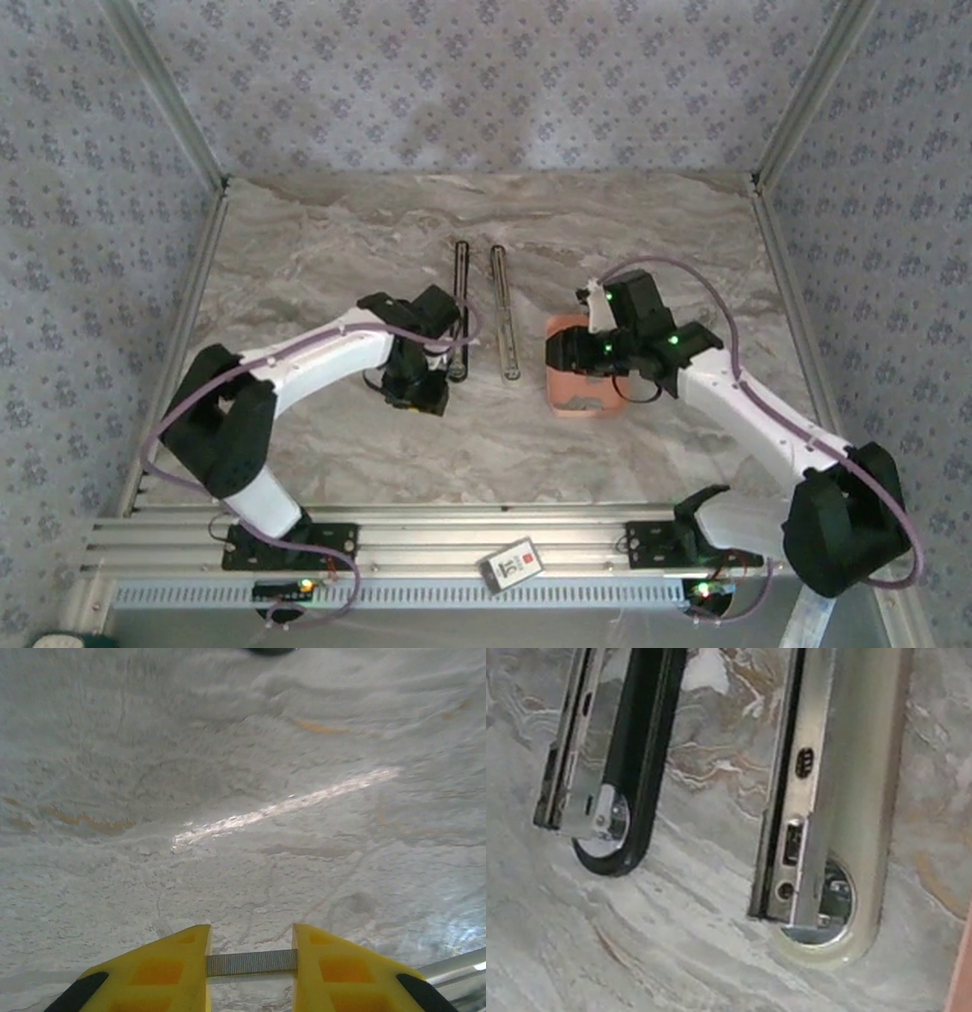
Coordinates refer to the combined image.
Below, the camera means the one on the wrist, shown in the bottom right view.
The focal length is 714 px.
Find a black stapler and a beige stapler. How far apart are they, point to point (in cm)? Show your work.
Black stapler: pixel (654, 648), depth ≈ 26.2 cm
Beige stapler: pixel (852, 703), depth ≈ 20.8 cm
Difference across the image ≈ 7.2 cm
Depth difference = 26.2 - 20.8 = 5.4 cm
Distance = √(difference across the image² + depth difference²) = √(7.2² + 5.4²) = 9.0 cm
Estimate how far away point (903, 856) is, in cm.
21.6
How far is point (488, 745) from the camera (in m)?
0.33
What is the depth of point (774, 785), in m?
0.21
